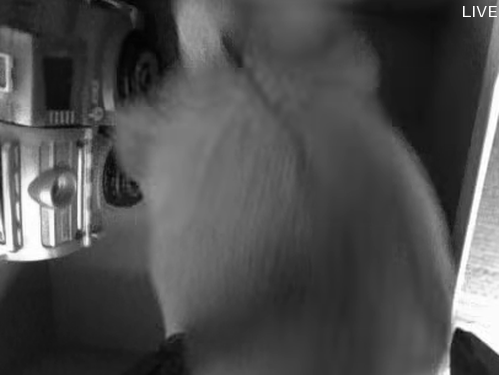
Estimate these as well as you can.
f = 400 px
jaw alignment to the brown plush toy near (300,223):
left: 0.2 centimeters and up: 2.6 centimeters
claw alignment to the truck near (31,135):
left: 9.2 centimeters and up: 3.9 centimeters
